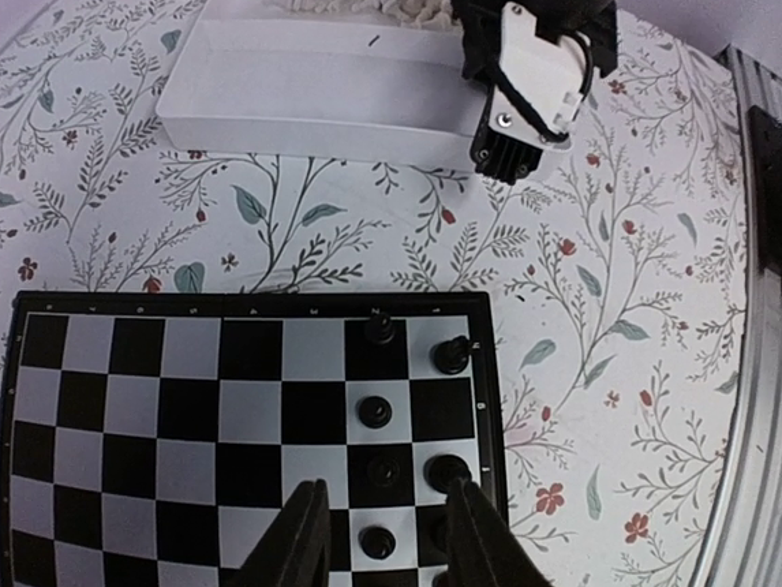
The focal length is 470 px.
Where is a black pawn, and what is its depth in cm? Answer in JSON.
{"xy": [451, 356], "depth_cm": 22.6}
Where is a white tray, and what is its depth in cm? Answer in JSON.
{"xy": [351, 86], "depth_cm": 31.4}
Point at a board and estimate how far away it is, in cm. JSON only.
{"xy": [165, 418], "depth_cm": 20.7}
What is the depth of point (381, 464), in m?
0.205
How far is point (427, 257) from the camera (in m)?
0.271
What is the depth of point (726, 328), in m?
0.270
